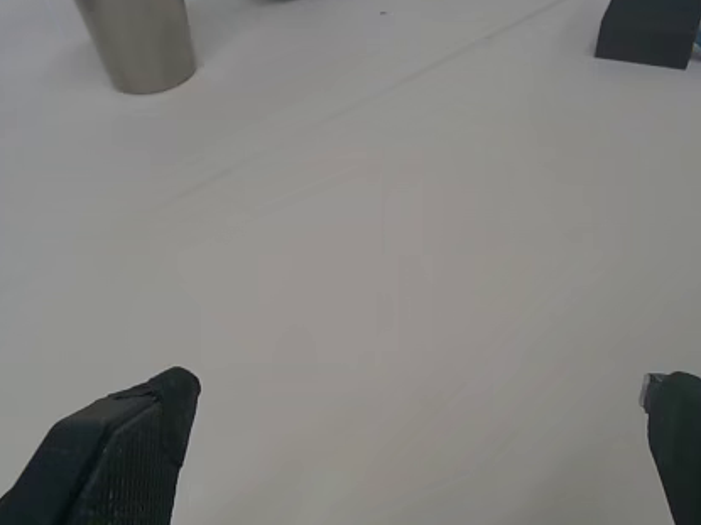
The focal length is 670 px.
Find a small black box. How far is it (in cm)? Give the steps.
Position in the image: (649, 24)
Opposite edges: (605, 14), (697, 27)
Size in the image = sqrt((697 - 605)^2 + (27 - 14)^2) = 93 px
Actual size: about 4.3 cm
Distance = focal length * actual size / size in the image = 670 * 4.3 / 93 = 31.0 cm
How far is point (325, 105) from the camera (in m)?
0.327
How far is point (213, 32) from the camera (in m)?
0.392
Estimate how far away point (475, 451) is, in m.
0.169
